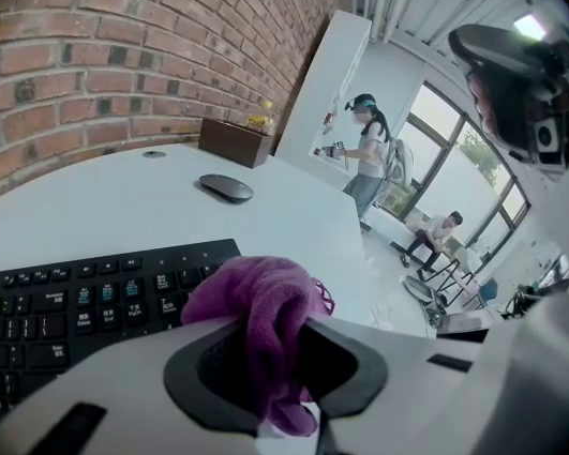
If I'm looking through this camera, how far away is the grey mouse at x=226, y=186?
(A) 85.9 cm
(B) 47.7 cm
(C) 14.7 cm
(D) 26.4 cm
Answer: D
how far between the purple cloth at x=258, y=304 and pixel x=408, y=217
(A) 75.0 cm
(B) 156.0 cm
(C) 324.2 cm
Answer: C
I'm trying to tell which is farther from the camera, the purple cloth at x=258, y=304 or pixel x=409, y=240.
(A) pixel x=409, y=240
(B) the purple cloth at x=258, y=304
Answer: A
Of pixel x=178, y=230 and the person at x=365, y=154, which is a longer way from the camera?
(A) pixel x=178, y=230
(B) the person at x=365, y=154
Answer: B
distance from camera to pixel x=408, y=217?
(A) 246.4 cm
(B) 120.5 cm
Answer: A
What's the range from the camera to pixel x=415, y=186?
(A) 479.3 cm
(B) 224.8 cm
(C) 328.2 cm
(D) 699.8 cm
Answer: B
Which is closer: pixel x=292, y=191, pixel x=151, y=312?
(A) pixel x=151, y=312
(B) pixel x=292, y=191
Answer: A
